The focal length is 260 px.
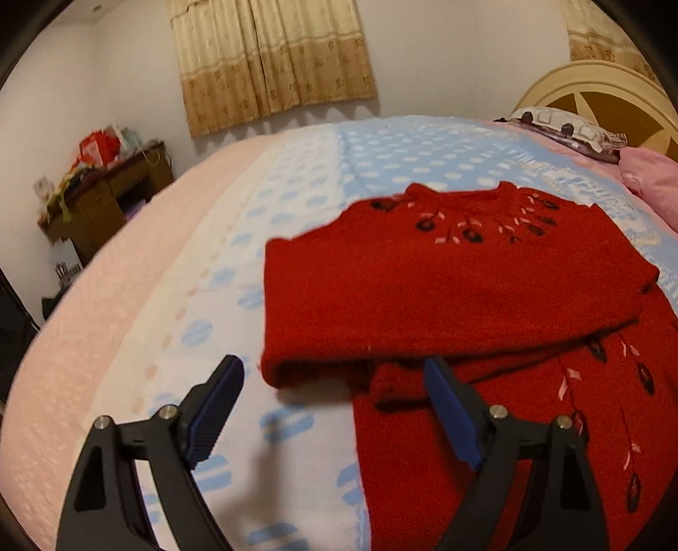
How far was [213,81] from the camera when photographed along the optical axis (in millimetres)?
1360

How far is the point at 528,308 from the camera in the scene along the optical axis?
13.2 cm

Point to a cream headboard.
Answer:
[601,85]

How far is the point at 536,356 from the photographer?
0.385ft

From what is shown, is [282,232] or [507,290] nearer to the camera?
[507,290]

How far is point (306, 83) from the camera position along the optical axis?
147.0 cm

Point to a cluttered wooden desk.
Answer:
(110, 190)

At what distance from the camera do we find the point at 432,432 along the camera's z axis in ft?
0.348

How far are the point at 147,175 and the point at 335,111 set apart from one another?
1.564m

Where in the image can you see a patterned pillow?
(563, 126)

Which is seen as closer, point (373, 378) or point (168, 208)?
point (373, 378)

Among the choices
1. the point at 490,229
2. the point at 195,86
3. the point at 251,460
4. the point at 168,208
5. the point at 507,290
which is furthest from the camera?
the point at 195,86

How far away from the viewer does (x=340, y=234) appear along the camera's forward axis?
24.7 centimetres

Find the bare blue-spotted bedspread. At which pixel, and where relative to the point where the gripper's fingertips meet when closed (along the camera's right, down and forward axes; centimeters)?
(279, 428), offset (-2.9, 4.3, -0.3)

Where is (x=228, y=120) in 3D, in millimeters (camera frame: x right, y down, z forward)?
(-813, -1332, 1604)

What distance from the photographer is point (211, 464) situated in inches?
4.35

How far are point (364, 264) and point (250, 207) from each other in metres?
0.265

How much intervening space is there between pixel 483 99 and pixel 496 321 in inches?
95.03

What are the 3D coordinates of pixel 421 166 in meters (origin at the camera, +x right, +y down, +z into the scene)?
(0.158, -0.216, 0.400)

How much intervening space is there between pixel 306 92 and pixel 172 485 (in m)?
2.130

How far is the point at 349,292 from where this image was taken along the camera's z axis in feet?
0.508
